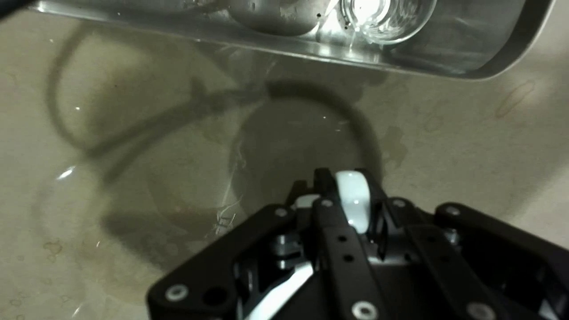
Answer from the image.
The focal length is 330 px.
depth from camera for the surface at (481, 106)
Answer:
about 190 mm
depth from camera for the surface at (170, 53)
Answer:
about 174 mm
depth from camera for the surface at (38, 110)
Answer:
about 182 mm
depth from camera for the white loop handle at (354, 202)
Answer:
about 139 mm
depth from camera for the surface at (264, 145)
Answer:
about 194 mm
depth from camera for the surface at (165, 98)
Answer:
about 182 mm
